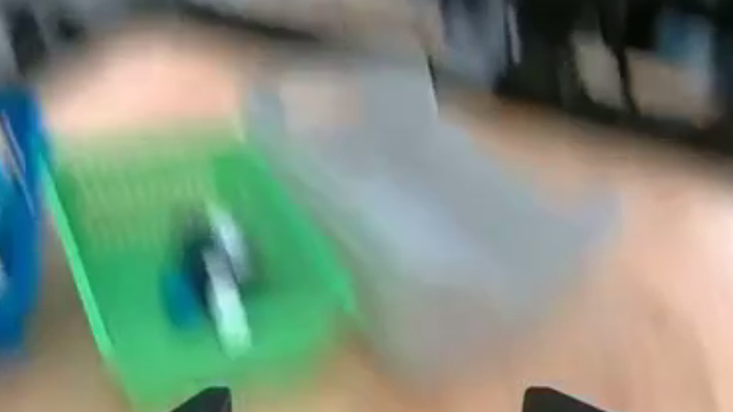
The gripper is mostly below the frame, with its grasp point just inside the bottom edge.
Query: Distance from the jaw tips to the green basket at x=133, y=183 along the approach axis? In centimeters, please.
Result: 26.6 cm
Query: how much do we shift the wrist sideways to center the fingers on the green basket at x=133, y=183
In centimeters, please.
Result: 11.4 cm left
